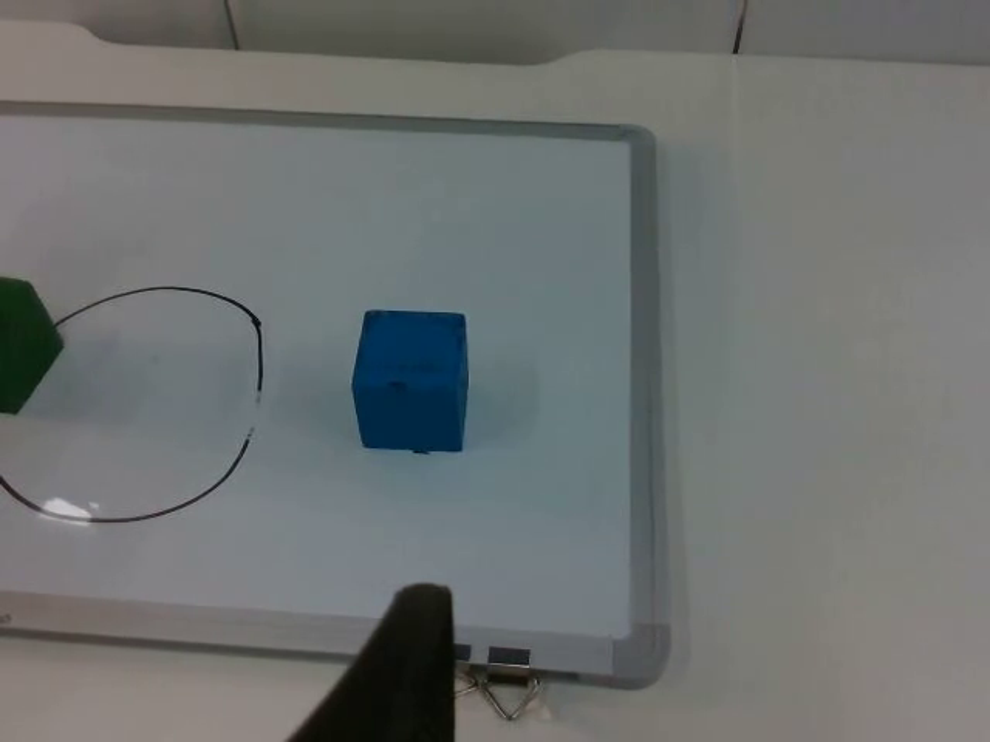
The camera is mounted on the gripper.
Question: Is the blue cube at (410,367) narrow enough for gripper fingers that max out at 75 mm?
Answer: Yes.

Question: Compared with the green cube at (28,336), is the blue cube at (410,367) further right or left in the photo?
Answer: Right.

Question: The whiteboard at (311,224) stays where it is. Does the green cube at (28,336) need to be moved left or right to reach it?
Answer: Right.

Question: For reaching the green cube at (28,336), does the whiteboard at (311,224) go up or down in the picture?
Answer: Down.

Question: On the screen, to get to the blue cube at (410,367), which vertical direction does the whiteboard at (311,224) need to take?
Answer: Down.

